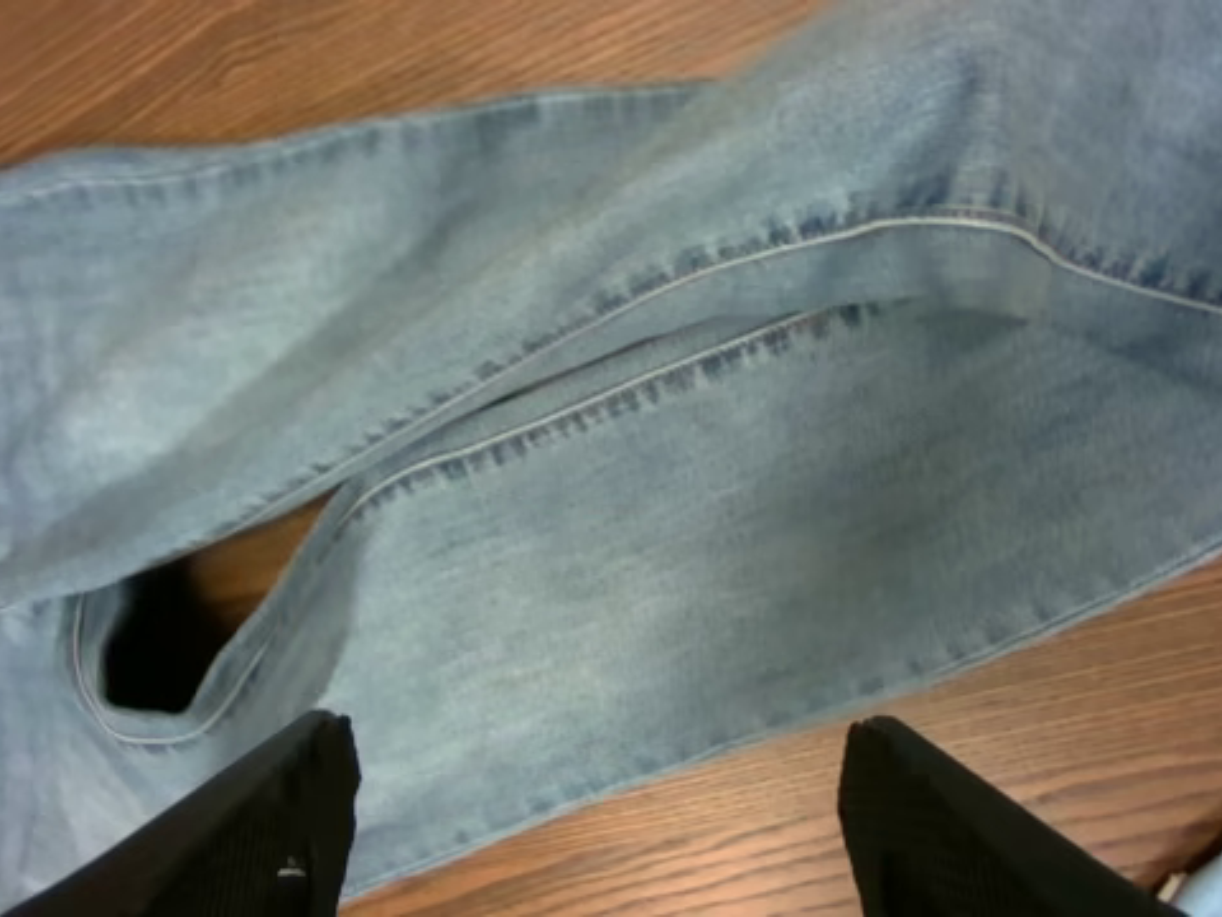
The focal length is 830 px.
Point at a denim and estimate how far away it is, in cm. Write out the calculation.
Position in the image: (787, 370)
Edges: (548, 95), (655, 774)
Span in the image = sqrt((655 - 548)^2 + (774 - 95)^2) = 687 px
Physical span ≈ 27.6 cm
Distance = focal length * physical span / span in the image = 830 * 27.6 / 687 = 33.3 cm
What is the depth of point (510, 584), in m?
0.35
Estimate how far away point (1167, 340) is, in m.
0.27
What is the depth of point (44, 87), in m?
0.37
